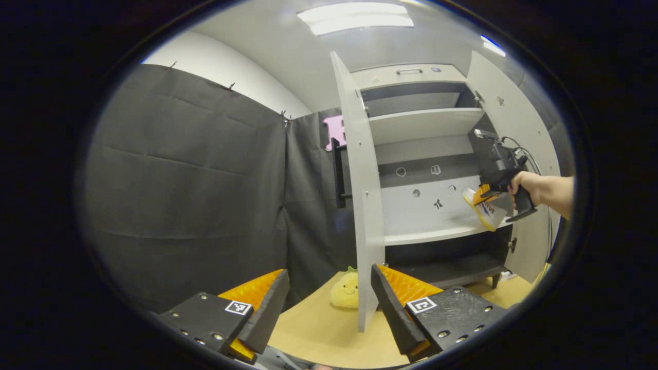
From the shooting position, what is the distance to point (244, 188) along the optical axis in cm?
97.3

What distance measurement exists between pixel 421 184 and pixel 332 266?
0.955m

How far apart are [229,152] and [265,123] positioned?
0.526 m

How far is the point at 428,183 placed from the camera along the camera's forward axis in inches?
25.74

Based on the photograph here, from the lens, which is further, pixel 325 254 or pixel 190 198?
pixel 325 254

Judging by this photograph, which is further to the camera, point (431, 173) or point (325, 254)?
point (325, 254)

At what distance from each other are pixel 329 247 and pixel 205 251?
34.45 inches

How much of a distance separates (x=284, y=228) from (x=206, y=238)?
0.618 metres

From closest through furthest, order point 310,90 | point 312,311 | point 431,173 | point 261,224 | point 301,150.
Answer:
point 312,311, point 431,173, point 261,224, point 301,150, point 310,90

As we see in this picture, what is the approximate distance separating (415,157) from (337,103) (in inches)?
97.55

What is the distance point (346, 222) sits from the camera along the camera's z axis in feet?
3.894

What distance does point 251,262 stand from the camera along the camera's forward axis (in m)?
0.861

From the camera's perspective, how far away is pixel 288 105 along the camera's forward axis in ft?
7.059

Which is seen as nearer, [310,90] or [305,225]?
[305,225]

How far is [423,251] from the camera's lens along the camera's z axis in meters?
0.610

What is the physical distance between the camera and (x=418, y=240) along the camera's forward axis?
1.433 ft

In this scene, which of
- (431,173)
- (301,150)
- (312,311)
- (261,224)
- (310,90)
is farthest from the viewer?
(310,90)

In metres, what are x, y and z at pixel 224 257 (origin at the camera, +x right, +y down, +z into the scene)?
(-0.598, 0.457, 0.721)

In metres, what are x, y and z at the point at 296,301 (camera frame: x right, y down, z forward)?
(-0.270, 1.093, 1.047)

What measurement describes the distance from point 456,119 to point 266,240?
1.322 metres

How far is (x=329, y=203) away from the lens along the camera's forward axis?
126.0cm

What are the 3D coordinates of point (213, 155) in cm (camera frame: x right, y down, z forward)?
(-69.6, -21.5, 80.0)

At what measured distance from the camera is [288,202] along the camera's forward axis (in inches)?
51.84
